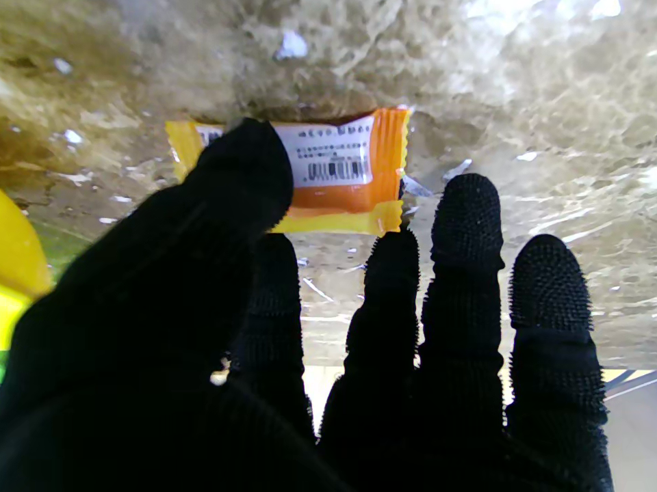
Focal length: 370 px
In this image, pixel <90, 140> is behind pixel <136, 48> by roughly 0.027 meters.
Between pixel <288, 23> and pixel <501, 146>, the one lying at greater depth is pixel <501, 146>.
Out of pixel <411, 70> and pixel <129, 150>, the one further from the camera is pixel <129, 150>.
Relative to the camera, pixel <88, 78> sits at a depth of 0.091 meters.
